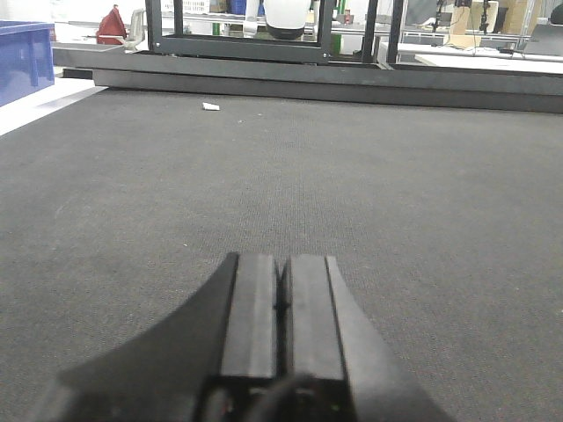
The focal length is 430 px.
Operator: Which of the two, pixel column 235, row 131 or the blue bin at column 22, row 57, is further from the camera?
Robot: the blue bin at column 22, row 57
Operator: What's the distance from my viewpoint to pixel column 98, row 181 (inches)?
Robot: about 20.4 in
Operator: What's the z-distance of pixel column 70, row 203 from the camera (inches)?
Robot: about 18.2 in
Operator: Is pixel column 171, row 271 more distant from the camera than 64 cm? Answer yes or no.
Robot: no
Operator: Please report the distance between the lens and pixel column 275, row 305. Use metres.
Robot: about 0.094 m
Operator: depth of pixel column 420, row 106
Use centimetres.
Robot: about 101.1 cm
